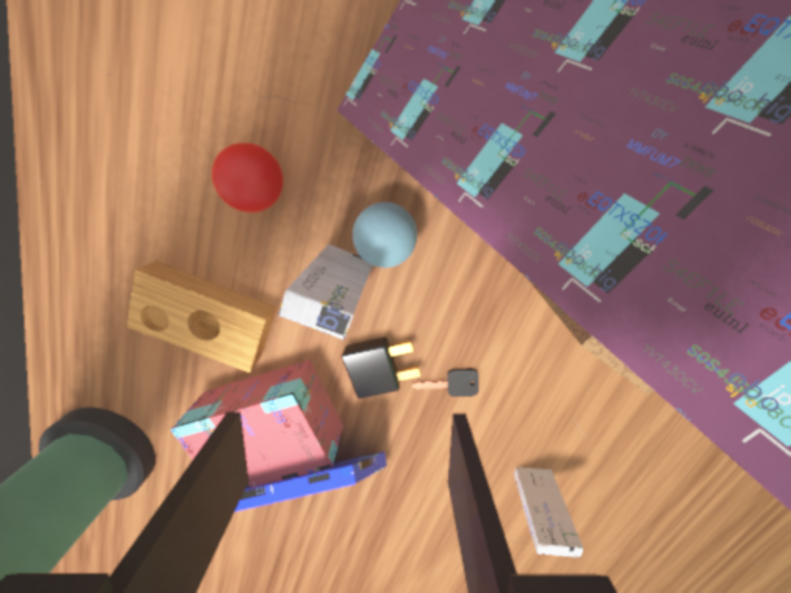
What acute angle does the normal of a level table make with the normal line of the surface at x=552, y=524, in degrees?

90

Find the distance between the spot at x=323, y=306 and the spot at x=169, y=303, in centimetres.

14.5

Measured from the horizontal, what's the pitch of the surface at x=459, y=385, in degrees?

0

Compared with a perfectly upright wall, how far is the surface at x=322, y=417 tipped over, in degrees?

0

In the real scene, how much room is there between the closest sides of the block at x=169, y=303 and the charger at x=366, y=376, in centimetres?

5.7

